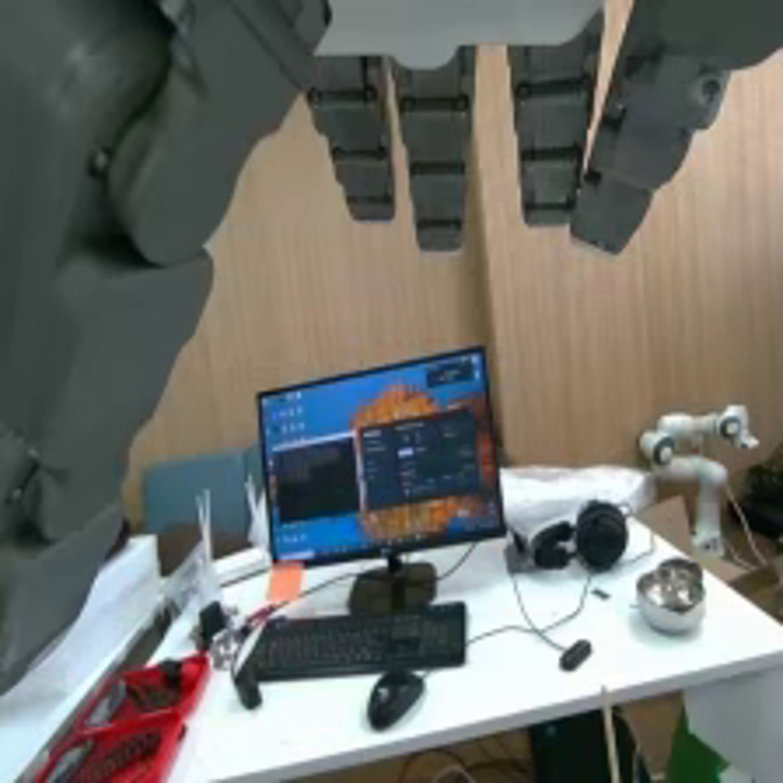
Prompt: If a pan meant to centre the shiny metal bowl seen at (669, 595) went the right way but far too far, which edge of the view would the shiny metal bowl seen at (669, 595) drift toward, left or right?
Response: Left.

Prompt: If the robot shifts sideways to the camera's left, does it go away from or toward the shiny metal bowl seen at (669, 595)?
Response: Away from.

